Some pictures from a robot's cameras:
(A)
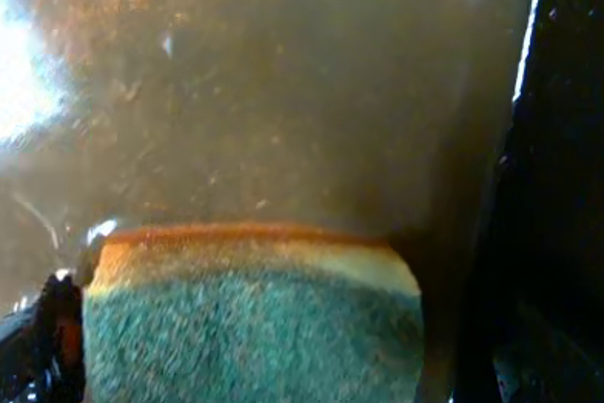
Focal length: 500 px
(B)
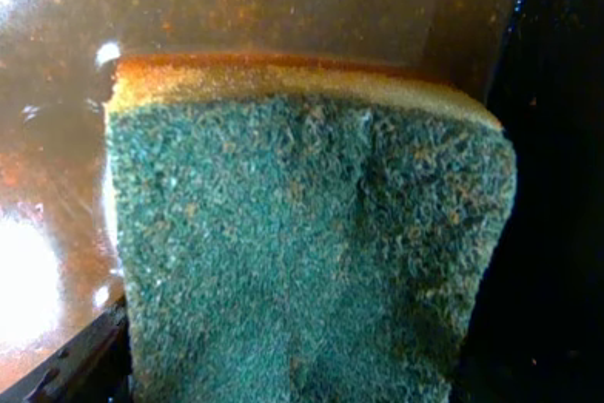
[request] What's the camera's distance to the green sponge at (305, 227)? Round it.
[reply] 7cm
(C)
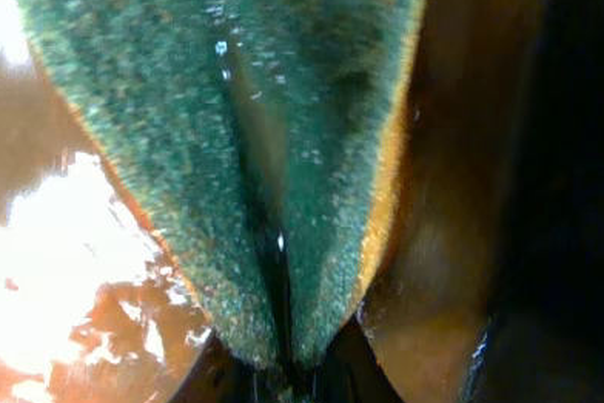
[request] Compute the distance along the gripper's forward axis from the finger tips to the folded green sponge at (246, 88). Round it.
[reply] 1cm
